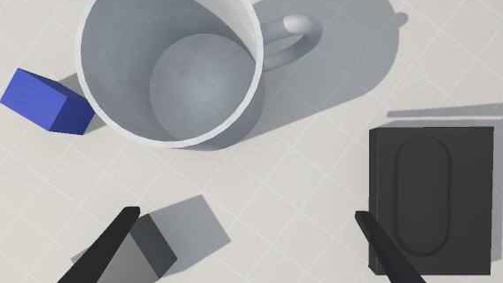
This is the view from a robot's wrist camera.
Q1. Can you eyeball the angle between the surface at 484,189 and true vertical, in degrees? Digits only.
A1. 90

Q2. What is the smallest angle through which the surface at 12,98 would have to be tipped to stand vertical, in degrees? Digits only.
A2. 90

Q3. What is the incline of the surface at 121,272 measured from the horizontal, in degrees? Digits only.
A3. 0

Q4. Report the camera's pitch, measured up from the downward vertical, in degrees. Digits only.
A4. 4

